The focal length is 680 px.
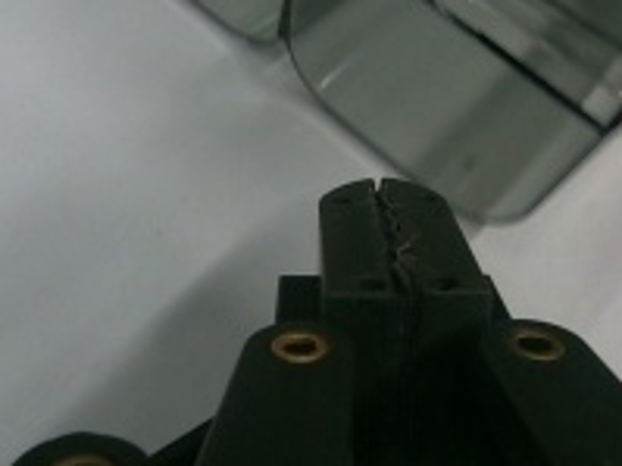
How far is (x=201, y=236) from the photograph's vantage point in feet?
0.43

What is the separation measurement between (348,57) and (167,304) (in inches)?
2.76

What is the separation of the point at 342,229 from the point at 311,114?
65mm

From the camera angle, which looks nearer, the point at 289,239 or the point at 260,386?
the point at 260,386

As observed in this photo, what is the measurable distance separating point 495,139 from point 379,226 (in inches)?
2.87

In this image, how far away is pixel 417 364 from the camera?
7.6 cm

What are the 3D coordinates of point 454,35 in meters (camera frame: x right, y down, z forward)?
(0.035, -0.047, 0.162)

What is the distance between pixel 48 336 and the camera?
0.12 metres

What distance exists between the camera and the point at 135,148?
13.9 centimetres

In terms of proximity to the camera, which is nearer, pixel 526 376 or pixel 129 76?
pixel 526 376

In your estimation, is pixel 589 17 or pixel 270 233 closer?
pixel 270 233

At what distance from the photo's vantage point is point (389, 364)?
0.08m

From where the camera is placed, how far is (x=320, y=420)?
0.06 m

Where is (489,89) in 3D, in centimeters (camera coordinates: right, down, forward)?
(4.1, -3.3, 15.6)

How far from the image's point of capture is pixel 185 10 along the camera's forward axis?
6.10 inches

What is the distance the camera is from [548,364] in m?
0.07

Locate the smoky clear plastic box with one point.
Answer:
(464, 14)

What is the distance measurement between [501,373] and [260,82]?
99 millimetres
